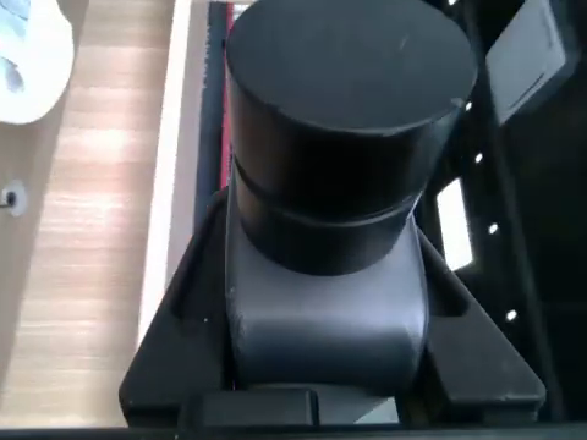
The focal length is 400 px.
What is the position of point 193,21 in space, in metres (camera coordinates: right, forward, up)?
(-0.163, 0.634, 0.324)

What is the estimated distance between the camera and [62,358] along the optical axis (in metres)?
0.548

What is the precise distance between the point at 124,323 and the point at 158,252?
0.639 feet

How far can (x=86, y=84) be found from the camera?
0.722 metres

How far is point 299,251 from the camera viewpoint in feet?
0.227

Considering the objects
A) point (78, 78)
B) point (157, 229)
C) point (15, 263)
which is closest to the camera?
point (157, 229)

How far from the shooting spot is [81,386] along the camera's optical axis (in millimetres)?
540

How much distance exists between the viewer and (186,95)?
0.585 metres

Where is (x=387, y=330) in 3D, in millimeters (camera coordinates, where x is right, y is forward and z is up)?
(17, 73, -20)

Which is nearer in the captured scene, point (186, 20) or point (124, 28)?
point (186, 20)

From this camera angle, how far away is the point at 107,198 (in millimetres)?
644

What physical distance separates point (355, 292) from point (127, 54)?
2.773ft

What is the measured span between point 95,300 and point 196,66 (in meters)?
0.412

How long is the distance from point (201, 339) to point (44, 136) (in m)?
0.713

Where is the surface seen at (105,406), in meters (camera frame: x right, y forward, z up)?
(-0.265, 0.542, -0.264)

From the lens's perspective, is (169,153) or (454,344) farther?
(169,153)

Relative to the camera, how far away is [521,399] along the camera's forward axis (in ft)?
0.225

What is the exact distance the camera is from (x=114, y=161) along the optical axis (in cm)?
67.1

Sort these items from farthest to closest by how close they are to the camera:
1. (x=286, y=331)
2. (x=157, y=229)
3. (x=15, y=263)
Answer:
1. (x=15, y=263)
2. (x=157, y=229)
3. (x=286, y=331)

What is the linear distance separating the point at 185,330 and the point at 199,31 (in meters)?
0.715

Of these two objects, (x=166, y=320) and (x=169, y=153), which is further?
(x=169, y=153)

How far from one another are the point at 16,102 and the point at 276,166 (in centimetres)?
58.9

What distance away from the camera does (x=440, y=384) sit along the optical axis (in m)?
0.071
